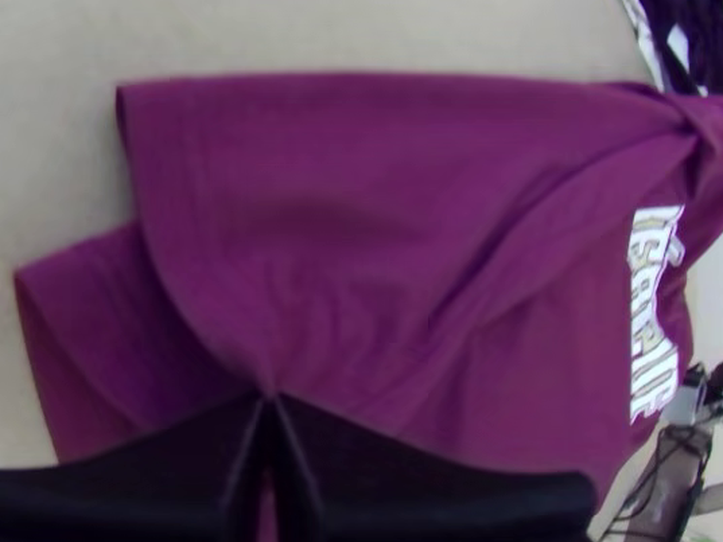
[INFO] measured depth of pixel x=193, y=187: 126 millimeters
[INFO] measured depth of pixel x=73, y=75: 104 millimeters
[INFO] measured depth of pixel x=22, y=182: 96 millimeters
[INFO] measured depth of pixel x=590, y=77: 336 millimeters
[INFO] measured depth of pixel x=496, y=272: 207 millimeters
